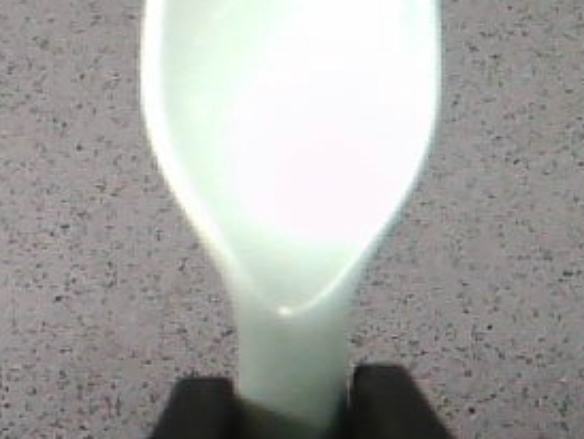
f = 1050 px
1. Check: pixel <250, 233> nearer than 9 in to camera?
yes
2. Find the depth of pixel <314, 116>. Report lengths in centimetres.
It's 13.9 cm away.
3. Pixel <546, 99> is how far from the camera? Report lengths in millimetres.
It's 439 mm away.
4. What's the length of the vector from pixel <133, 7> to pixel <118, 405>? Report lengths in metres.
They're about 0.178 m apart.
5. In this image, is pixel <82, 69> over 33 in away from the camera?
no
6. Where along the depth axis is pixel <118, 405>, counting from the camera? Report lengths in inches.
I'd say 15.3 in.
